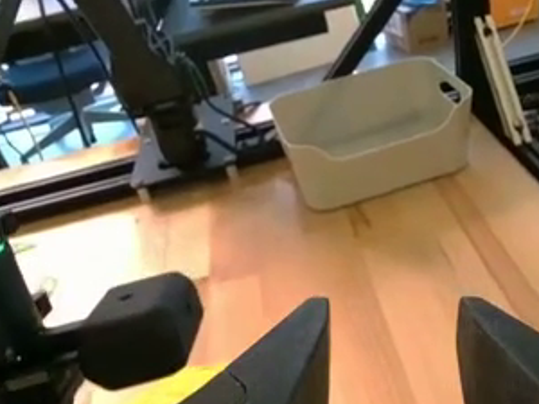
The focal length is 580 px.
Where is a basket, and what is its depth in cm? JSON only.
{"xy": [378, 124], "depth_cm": 68.9}
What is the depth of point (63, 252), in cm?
62.6
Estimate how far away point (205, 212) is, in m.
0.639
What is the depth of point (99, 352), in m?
0.234
